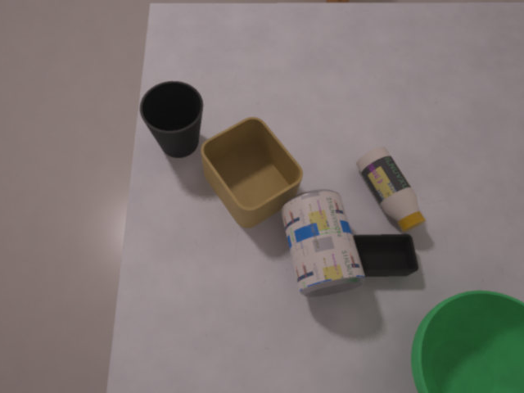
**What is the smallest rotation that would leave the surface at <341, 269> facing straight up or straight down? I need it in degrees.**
5

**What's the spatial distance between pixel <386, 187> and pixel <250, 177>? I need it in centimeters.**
17.4

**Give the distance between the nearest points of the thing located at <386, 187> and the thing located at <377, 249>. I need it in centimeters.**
0.5

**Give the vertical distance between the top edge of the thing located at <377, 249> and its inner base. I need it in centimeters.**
2.1

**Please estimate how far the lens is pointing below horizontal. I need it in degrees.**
66

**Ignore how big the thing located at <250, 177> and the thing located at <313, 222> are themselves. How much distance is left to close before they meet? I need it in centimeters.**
0.6

